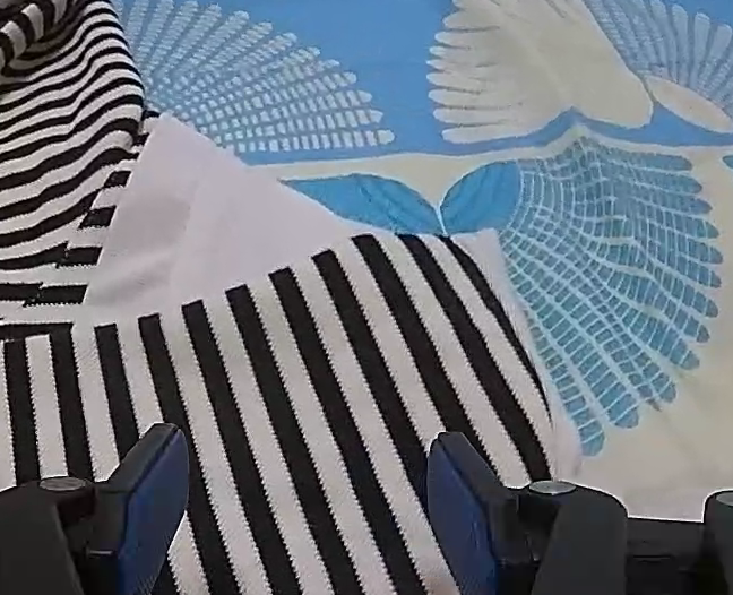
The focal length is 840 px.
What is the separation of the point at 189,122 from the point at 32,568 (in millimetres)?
316

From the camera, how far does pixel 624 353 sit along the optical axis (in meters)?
0.298

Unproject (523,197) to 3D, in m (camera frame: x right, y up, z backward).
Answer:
(0.066, 0.042, -0.353)

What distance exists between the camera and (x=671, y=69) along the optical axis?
0.432 m

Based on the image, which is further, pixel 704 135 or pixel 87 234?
pixel 704 135

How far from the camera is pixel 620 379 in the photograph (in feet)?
0.941

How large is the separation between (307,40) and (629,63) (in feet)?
0.569

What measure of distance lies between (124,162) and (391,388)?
141mm

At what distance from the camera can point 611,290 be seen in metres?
0.326

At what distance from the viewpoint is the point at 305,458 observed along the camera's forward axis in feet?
0.787

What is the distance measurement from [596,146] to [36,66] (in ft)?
0.885

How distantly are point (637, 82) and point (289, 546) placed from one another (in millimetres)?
313

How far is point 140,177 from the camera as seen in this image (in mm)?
309

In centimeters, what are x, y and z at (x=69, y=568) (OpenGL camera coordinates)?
(-2.9, -2.7, -7.6)

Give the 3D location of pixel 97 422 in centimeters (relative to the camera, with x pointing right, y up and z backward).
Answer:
(-7.9, -3.8, -24.1)

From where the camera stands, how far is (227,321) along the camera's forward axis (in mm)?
266

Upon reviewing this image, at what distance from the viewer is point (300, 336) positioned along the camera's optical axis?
0.264 m

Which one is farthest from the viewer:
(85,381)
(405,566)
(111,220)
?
(111,220)

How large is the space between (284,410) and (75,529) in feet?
0.519

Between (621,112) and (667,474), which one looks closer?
(667,474)

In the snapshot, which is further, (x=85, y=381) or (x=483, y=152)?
(x=483, y=152)

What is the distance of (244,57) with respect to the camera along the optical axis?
0.407 meters

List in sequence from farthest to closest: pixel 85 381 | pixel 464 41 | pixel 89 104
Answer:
pixel 464 41, pixel 89 104, pixel 85 381
